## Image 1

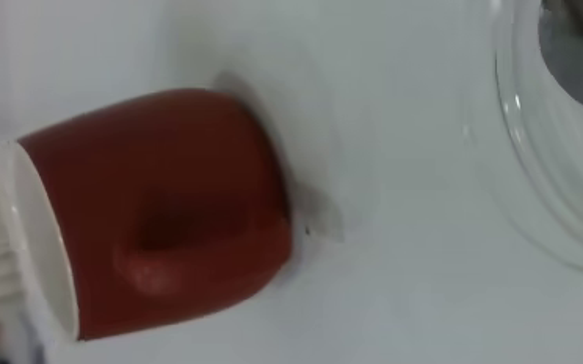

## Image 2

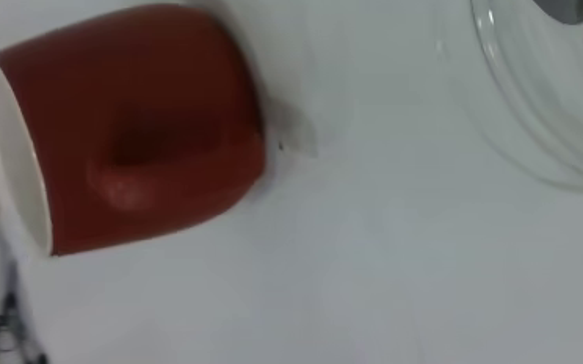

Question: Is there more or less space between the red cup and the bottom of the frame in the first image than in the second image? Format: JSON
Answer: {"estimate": "less"}

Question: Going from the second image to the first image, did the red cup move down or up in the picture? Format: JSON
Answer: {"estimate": "down"}

